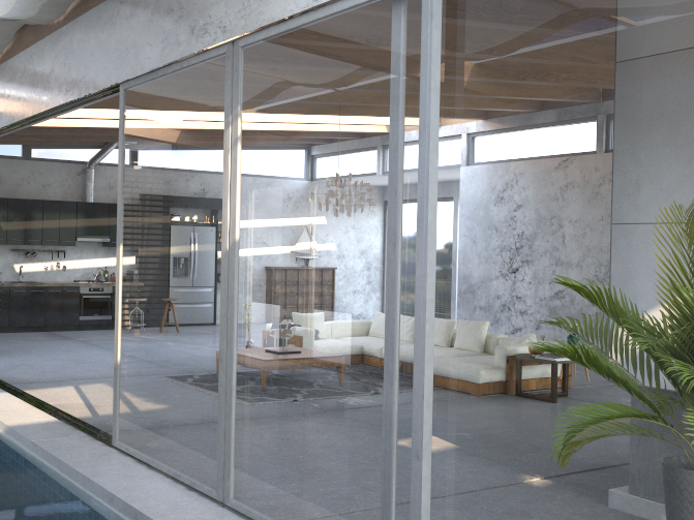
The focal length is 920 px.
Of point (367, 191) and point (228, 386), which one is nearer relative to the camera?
point (367, 191)

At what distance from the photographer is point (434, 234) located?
3903mm

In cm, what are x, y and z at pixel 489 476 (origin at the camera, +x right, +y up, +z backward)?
(57, -87, -368)

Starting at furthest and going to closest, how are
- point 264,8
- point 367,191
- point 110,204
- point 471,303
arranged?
point 110,204 → point 264,8 → point 367,191 → point 471,303

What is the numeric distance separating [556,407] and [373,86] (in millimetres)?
1715

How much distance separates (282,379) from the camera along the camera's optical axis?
4869 millimetres

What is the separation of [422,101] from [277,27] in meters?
1.37

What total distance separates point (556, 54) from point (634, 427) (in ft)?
4.54

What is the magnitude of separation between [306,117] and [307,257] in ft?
2.37

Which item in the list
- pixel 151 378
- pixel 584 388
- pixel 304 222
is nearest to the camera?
pixel 584 388

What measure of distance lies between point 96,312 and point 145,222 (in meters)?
10.5

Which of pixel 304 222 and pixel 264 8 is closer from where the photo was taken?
pixel 304 222

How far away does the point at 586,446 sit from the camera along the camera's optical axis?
3274mm

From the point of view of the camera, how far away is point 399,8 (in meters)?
4.07

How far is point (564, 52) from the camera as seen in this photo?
3386 millimetres

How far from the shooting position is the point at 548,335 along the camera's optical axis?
135 inches

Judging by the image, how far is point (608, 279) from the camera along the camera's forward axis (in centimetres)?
320

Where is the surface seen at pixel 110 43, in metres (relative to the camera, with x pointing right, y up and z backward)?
(-1.82, 1.66, -7.06)

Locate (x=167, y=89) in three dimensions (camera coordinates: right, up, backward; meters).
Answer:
(-1.21, 1.15, -6.18)

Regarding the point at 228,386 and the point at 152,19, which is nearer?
the point at 228,386

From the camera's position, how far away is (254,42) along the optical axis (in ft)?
17.0

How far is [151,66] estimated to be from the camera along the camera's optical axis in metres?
6.37

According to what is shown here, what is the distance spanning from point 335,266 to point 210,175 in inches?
58.9
